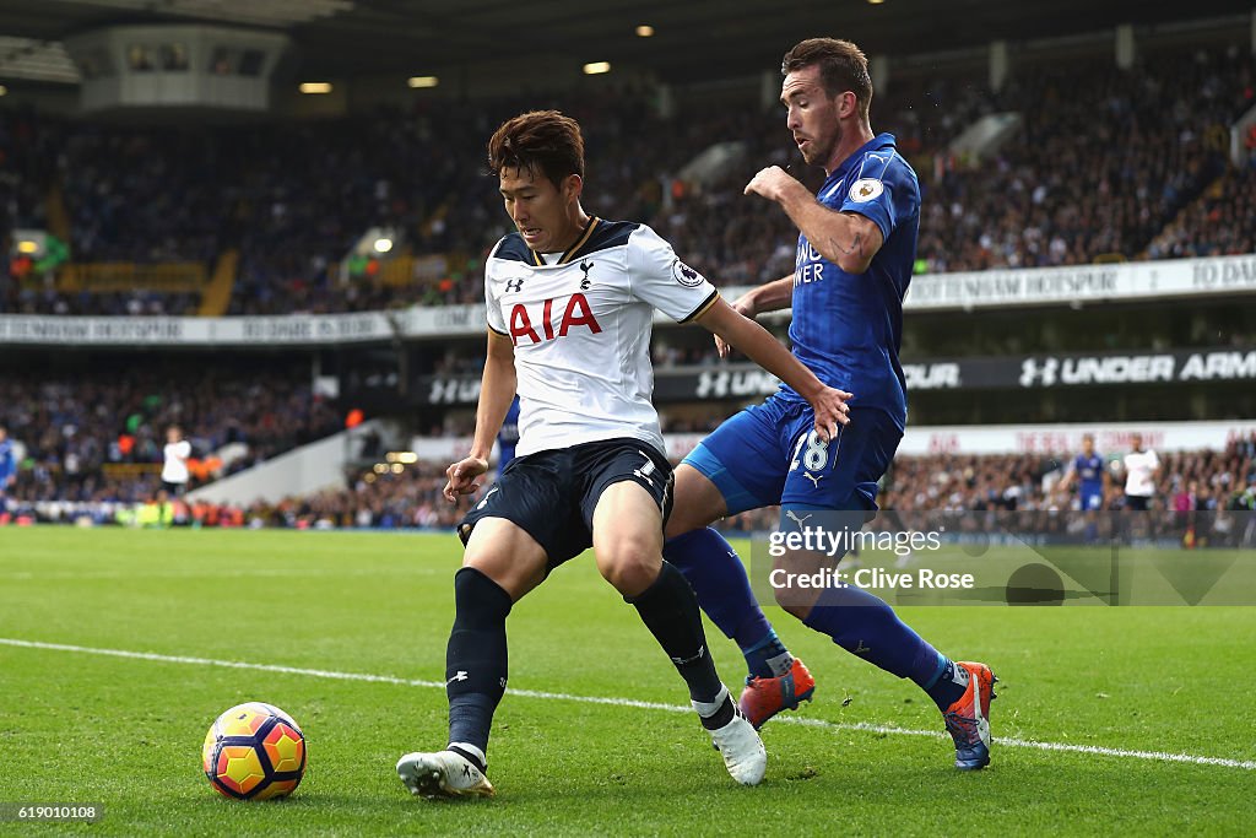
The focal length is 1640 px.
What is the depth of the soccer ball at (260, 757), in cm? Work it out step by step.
Edges: (202, 751), (307, 751)
Real size ≈ 29.6 cm
Apparent size = 307 - 202 = 105 px
Depth = focal length · real size / apparent size = 1640 · 29.6 / 105 = 462.3 cm
